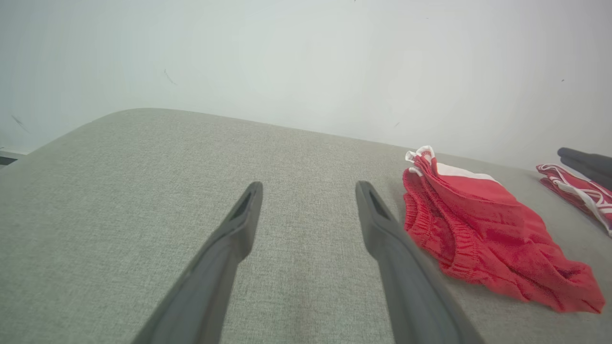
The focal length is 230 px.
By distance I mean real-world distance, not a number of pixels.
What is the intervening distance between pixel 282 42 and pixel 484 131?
0.592 metres

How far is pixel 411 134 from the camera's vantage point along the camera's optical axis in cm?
63.8

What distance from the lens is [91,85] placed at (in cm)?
56.6

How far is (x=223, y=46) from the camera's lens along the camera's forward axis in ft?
1.723

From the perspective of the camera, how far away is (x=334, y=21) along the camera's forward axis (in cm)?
50.1

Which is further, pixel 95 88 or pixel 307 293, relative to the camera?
pixel 95 88

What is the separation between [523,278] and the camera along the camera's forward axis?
7.78 inches

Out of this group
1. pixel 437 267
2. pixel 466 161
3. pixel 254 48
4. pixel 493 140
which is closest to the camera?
pixel 437 267

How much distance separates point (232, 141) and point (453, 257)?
0.316 metres

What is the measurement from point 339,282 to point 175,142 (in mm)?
290

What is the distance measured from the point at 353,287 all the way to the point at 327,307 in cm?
2.9

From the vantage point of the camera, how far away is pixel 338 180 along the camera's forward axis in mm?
305

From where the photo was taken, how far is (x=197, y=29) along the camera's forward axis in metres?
0.507

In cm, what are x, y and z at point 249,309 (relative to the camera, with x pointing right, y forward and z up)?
(-4.1, 16.8, -9.5)

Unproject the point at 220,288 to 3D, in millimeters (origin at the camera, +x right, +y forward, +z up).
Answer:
(-25, 68, -32)

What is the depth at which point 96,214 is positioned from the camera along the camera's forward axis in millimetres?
209

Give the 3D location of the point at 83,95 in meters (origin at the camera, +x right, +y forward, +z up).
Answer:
(-0.583, 0.578, 0.224)

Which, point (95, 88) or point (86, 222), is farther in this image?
point (95, 88)

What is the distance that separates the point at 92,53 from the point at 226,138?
0.488 metres

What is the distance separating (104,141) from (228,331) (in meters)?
0.324

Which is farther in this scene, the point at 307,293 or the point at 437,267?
the point at 437,267

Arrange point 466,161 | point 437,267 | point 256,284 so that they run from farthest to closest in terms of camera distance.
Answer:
point 466,161 > point 437,267 > point 256,284

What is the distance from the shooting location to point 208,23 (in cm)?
50.1
